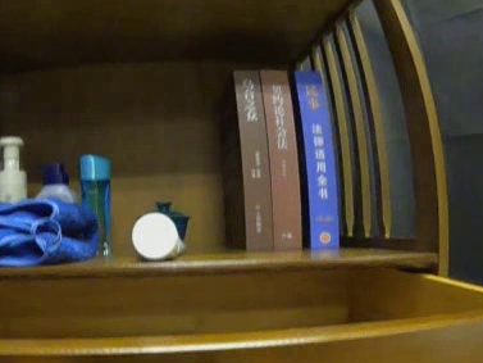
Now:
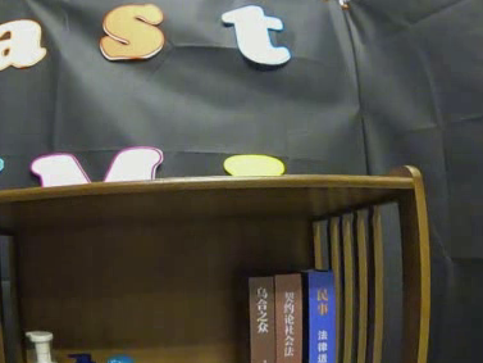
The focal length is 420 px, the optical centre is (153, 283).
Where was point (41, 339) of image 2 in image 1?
[10, 142]
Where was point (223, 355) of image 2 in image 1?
[211, 183]
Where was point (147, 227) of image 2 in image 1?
[126, 63]
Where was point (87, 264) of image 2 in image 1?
[65, 97]
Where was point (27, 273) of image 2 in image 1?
[2, 109]
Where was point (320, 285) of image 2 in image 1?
[309, 82]
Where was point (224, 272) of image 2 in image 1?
[207, 105]
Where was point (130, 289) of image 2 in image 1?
[108, 118]
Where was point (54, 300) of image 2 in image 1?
[27, 133]
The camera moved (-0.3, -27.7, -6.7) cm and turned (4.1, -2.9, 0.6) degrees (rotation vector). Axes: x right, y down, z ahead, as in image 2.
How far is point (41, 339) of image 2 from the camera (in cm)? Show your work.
Match in image 1: (10, 142)
Lens distortion: too large to triangulate
Depth ≈ 61.2 cm
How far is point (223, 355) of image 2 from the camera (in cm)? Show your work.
Match in image 1: (211, 183)
Lens distortion: too large to triangulate
Depth ≈ 73.3 cm
